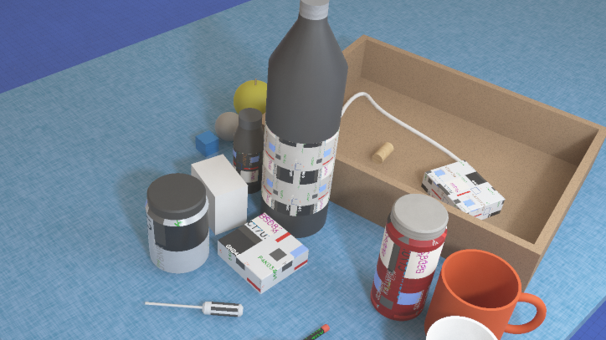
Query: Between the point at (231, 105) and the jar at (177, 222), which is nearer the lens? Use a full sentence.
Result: Comparing how far the jar at (177, 222) and the point at (231, 105) are from the camera, the nearer is the jar at (177, 222).
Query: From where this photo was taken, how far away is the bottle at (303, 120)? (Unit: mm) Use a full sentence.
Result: The bottle at (303, 120) lies at roughly 764 millimeters from the camera.
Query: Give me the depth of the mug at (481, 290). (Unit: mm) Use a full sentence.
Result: Along the camera's viewing axis, the mug at (481, 290) is 799 millimeters out.
